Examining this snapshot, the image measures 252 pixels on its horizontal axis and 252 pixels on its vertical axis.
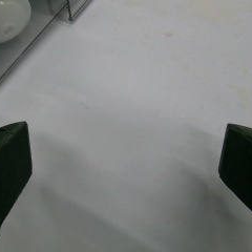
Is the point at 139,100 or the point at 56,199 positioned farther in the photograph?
the point at 139,100

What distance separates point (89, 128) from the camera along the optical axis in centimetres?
12.2

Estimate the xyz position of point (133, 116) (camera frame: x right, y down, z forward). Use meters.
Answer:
(0.004, -0.006, 0.128)

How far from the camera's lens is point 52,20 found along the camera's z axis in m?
0.161

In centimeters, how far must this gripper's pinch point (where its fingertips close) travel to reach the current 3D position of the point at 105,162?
1.5

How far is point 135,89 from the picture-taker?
0.137 metres

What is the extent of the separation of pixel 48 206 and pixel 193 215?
6.6 cm

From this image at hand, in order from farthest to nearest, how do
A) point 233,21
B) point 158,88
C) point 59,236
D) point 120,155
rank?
point 233,21, point 158,88, point 120,155, point 59,236

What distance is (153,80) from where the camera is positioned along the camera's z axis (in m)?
0.142

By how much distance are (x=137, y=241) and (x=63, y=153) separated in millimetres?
53

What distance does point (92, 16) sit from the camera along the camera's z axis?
16.7 cm

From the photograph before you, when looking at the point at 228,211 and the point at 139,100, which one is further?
the point at 139,100

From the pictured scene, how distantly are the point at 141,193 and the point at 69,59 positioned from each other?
9.4 centimetres

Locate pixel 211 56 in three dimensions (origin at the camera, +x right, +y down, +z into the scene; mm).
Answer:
(56, -46, 155)

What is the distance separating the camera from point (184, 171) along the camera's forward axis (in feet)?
0.378

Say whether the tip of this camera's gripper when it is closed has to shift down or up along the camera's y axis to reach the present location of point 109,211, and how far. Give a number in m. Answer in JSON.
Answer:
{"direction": "down", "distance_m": 0.032}

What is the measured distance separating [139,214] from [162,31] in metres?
0.124

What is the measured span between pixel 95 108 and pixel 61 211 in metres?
0.057

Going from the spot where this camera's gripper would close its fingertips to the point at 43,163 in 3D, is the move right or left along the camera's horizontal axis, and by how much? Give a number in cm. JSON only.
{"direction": "left", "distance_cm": 4.0}

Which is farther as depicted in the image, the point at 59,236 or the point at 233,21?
the point at 233,21

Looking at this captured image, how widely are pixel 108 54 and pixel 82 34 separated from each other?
26 millimetres

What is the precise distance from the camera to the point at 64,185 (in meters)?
0.107

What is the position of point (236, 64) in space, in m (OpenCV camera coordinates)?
(0.071, -0.040, 0.153)

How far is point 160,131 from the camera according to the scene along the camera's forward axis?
125 mm

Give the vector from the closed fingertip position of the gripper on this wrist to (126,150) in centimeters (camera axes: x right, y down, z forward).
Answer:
(0.1, 0.6, 0.5)

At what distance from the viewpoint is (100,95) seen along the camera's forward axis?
0.134 m

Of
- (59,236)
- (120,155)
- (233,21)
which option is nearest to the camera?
(59,236)
